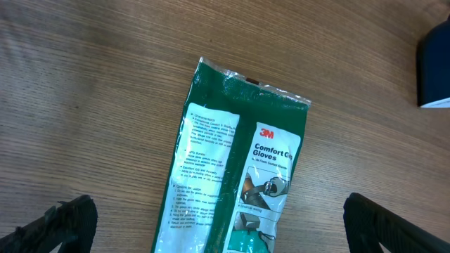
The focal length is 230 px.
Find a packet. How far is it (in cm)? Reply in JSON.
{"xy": [240, 138], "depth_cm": 22.9}
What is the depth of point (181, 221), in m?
0.21
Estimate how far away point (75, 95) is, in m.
0.20
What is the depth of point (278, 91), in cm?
25.4
